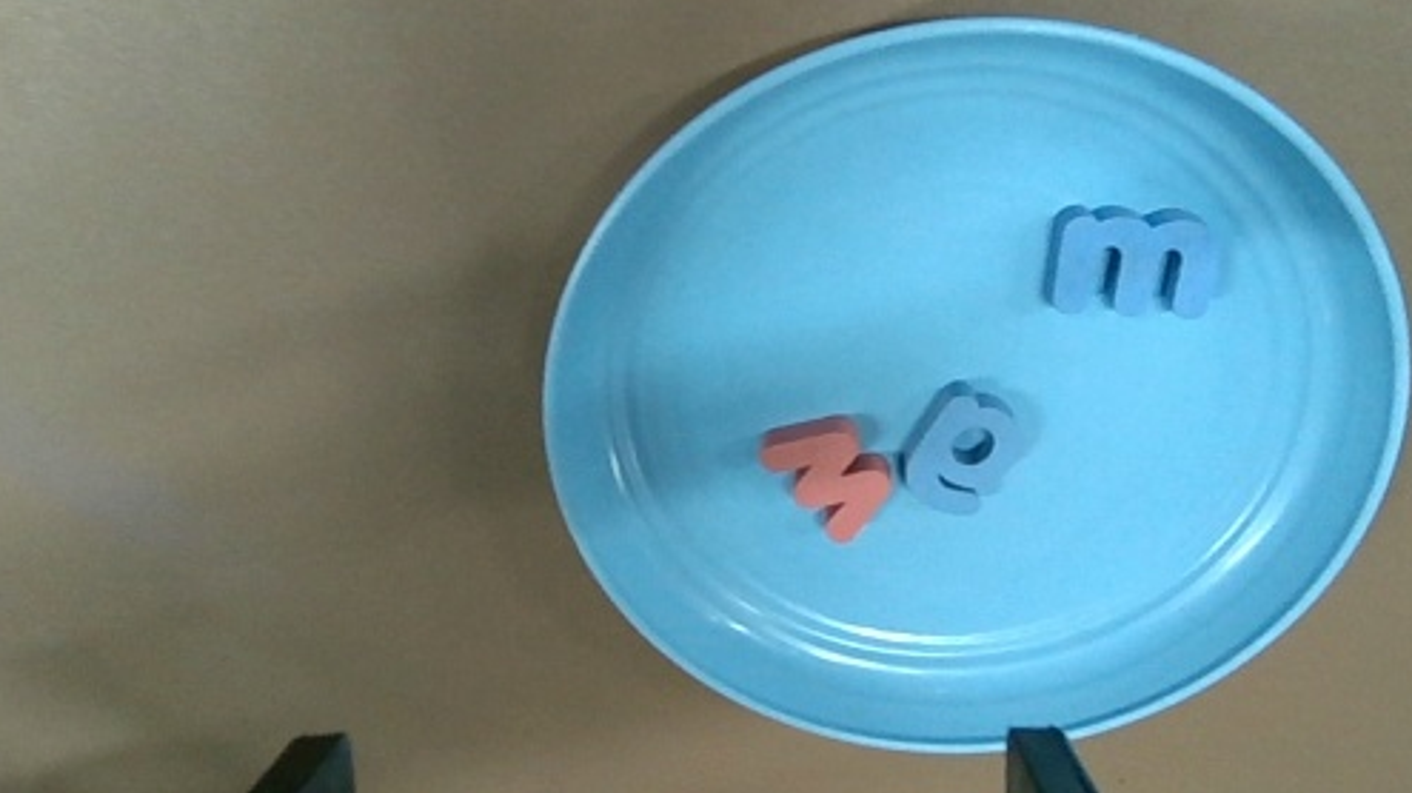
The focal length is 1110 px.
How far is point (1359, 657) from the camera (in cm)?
31.0
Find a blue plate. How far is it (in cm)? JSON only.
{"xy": [691, 340], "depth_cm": 27.2}
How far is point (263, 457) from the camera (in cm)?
30.3
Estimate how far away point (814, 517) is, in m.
0.29
